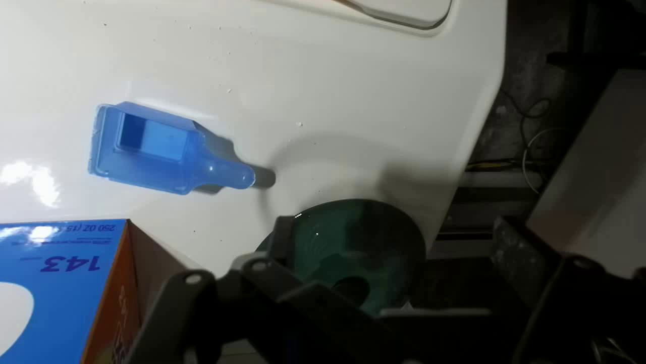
### Width of the blue scoop please.
[A] 39 millimetres
[B] 67 millimetres
[B]

